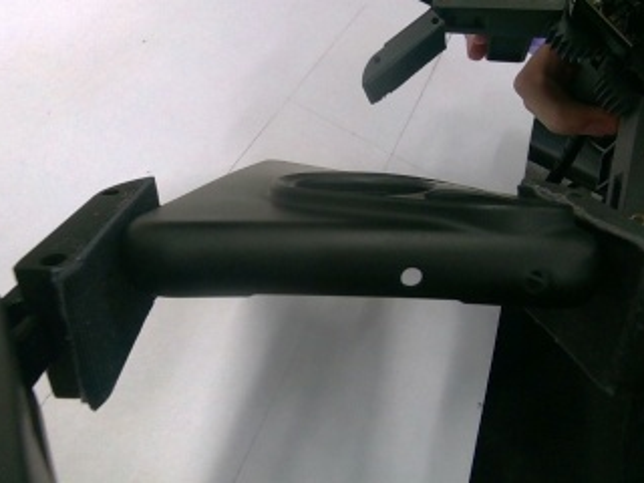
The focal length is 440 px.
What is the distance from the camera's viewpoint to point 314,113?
34.3cm

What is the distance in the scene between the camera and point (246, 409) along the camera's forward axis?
215 mm

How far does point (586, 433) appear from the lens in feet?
0.848

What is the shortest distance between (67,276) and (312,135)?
27.7 centimetres

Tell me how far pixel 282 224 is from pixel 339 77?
1.069 feet

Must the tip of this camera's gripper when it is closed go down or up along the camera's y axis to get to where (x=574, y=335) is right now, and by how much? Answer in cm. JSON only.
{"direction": "down", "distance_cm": 2.3}

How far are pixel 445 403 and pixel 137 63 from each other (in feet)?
1.025

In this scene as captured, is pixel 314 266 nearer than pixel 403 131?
Yes

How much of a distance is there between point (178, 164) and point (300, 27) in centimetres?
20.1

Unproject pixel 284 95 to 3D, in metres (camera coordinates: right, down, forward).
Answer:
(-0.030, -0.115, 0.344)

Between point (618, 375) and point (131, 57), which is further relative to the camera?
point (131, 57)

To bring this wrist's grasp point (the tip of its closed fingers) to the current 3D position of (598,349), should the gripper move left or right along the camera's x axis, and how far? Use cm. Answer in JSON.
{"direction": "right", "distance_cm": 4.9}

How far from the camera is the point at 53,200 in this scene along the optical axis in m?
0.244

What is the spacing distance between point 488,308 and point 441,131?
162 mm

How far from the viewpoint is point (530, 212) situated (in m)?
0.082

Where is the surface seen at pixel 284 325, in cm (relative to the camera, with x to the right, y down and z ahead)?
(-2.1, 4.7, 24.4)

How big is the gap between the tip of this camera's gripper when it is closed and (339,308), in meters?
0.158

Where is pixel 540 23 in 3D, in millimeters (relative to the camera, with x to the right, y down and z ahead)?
(86, -86, 174)

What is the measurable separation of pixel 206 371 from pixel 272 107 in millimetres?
204

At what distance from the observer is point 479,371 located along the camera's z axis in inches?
10.41

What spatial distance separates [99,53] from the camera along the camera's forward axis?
1.028 feet

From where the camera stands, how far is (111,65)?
310 millimetres

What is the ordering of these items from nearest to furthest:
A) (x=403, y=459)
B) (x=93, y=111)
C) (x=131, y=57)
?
(x=403, y=459) < (x=93, y=111) < (x=131, y=57)

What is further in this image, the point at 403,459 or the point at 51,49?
the point at 51,49

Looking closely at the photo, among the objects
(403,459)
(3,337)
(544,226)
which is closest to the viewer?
(3,337)

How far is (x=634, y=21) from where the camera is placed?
160mm

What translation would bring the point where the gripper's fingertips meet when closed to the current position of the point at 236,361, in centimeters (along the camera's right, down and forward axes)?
(-4.6, 6.7, 11.8)
